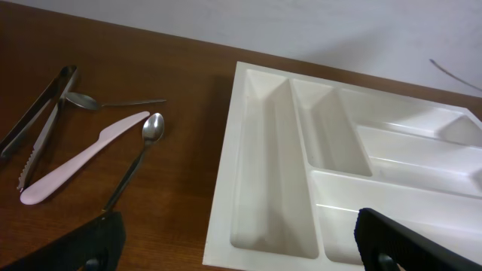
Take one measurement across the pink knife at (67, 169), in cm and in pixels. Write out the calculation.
Actual size ≈ 16.4 cm
Opposite edges: (23, 203), (143, 111)
Size in pixels = √((143 − 23)² + (203 − 111)²) = 151 px
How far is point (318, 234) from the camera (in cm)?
20.4
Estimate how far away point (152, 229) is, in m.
0.229
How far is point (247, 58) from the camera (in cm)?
55.7
